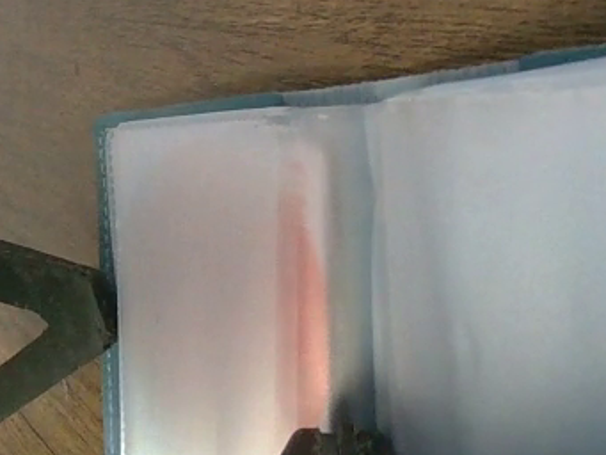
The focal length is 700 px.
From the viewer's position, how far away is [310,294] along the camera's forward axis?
10.1cm

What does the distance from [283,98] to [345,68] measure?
13mm

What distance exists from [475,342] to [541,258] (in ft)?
0.044

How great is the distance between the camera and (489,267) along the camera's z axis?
7.9cm

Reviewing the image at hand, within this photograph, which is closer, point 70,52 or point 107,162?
point 107,162

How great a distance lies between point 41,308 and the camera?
5.39 inches

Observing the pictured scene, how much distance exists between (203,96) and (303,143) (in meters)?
0.032

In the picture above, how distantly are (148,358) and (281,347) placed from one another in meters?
0.039

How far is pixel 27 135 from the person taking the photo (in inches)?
7.35

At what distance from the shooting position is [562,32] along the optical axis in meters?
0.074

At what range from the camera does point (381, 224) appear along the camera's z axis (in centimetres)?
9.2

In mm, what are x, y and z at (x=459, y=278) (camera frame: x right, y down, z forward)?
(19, 6, 82)

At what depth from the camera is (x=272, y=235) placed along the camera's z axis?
0.350 ft

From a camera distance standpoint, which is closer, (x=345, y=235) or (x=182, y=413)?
(x=345, y=235)

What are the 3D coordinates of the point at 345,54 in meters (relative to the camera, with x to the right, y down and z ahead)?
(0.006, -0.025, 0.098)

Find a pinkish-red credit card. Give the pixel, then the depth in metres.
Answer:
(299, 311), 0.103 metres

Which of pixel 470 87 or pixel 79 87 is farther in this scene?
pixel 79 87

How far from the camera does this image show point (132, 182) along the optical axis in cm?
13.4
